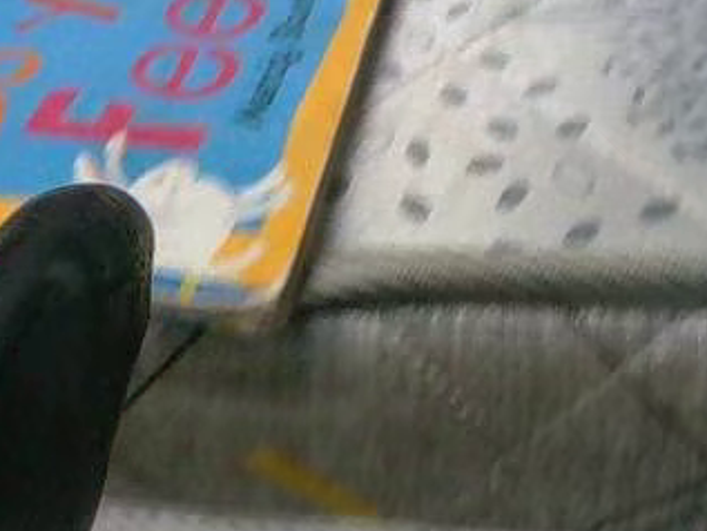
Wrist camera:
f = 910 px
I need the actual distance from the surface at 514,101 to the surface at 518,380, not the on-screen one.
1: 27 cm
2: 7 cm
3: 14 cm
4: 52 cm
2: 7 cm

Estimate the camera's range to the surface at 647,393.
1: 7 cm
2: 19 cm
3: 5 cm
4: 12 cm
2: 19 cm

What distance is the surface at 81,90 from the camera at?
1: 23 cm
2: 44 cm
1: 23 cm

